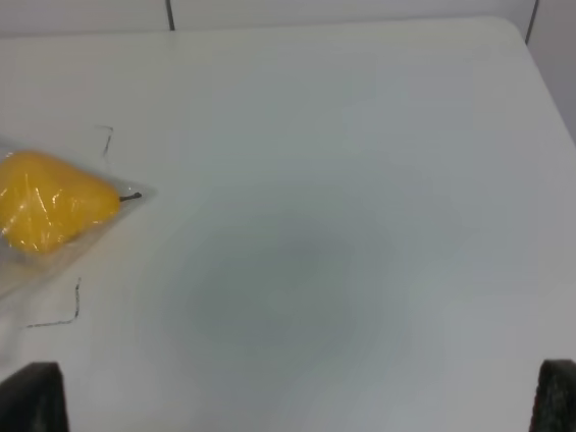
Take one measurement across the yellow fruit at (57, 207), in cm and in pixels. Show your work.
Actual size ≈ 7.9 cm
Edges: (26, 151), (74, 238)
Apparent size = √((74 − 26)² + (238 − 151)²) = 99 px
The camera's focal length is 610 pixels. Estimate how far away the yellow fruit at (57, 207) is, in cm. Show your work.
Distance from the camera = focal length × actual size / apparent size = 610 × 7.9 / 99 = 48.7 cm
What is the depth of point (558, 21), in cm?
67.0
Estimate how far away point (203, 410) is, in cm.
40.8
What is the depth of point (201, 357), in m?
0.434
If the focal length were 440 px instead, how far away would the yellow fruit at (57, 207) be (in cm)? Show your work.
Distance from the camera = focal length × actual size / apparent size = 440 × 7.9 / 99 = 35.1 cm
